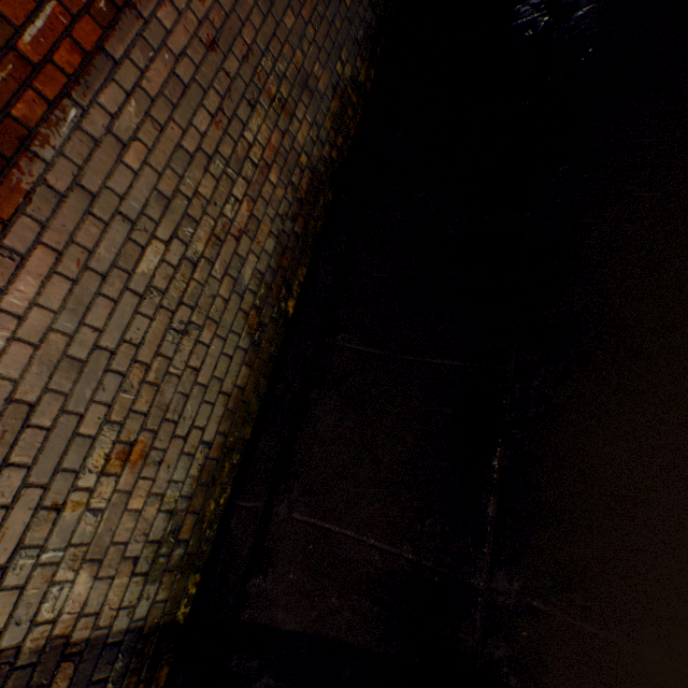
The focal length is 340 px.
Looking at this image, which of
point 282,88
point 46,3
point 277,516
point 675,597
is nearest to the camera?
point 46,3

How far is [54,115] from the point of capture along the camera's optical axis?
4.74 feet

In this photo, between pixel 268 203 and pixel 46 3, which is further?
pixel 268 203

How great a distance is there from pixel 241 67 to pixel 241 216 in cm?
94

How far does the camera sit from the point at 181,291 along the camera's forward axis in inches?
76.4

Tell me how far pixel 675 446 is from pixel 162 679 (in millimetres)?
3064

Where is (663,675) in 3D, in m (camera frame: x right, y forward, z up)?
(1.39, 1.50, -1.44)

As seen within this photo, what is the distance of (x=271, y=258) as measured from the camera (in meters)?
2.48

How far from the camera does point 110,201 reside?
64.2 inches

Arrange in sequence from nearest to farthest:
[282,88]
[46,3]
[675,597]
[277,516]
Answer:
[46,3], [675,597], [277,516], [282,88]

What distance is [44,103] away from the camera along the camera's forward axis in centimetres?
142

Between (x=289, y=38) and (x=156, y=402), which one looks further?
(x=289, y=38)

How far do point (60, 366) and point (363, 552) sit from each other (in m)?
1.95

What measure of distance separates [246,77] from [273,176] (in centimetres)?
59

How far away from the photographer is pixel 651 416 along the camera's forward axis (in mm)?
1859

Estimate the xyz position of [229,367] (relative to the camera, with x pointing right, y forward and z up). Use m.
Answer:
(-0.74, 2.22, -0.15)

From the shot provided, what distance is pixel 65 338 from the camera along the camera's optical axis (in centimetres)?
151

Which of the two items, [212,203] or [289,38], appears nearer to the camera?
[212,203]

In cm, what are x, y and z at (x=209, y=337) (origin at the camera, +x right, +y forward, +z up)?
(-82, 210, 4)

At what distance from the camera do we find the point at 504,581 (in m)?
1.91

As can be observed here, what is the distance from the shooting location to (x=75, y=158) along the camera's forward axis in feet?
4.97

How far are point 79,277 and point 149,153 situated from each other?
2.44 ft

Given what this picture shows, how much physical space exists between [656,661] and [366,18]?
503 cm
